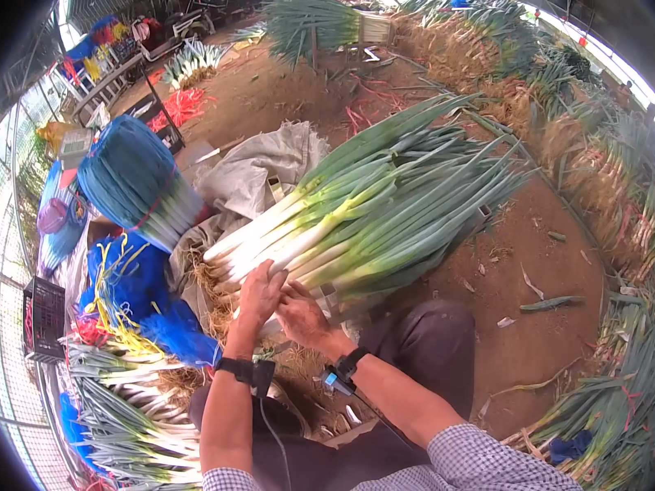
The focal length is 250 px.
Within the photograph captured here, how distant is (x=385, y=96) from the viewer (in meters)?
1.37

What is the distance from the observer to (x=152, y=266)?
2.726 ft

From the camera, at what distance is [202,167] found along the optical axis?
3.328 feet

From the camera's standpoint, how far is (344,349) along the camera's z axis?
0.42m

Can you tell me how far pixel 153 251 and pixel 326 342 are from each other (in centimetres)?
83.6

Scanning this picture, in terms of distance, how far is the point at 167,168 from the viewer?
667 millimetres

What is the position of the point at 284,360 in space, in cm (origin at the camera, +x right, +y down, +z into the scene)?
(-15.1, 38.6, 78.4)

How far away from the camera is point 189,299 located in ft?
2.66

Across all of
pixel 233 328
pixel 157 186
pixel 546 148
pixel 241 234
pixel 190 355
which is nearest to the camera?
pixel 233 328

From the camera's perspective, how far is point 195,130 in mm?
1338

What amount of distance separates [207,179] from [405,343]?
38.86 inches

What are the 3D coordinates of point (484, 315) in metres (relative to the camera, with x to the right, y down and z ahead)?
(0.595, 0.267, 0.802)

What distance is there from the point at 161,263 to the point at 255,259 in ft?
1.88

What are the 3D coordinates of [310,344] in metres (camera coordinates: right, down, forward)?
(-0.032, 0.179, 0.430)

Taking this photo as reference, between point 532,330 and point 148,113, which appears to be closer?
point 532,330

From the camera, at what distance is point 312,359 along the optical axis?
783 millimetres

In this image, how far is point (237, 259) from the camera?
0.59 m

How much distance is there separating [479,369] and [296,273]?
2.471 ft

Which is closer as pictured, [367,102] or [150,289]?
[150,289]

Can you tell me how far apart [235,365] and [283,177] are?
77.6 centimetres

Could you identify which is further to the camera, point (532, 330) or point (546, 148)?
point (546, 148)

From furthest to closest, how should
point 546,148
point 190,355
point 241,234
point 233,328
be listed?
point 546,148, point 190,355, point 241,234, point 233,328

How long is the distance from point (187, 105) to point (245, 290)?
5.759 ft
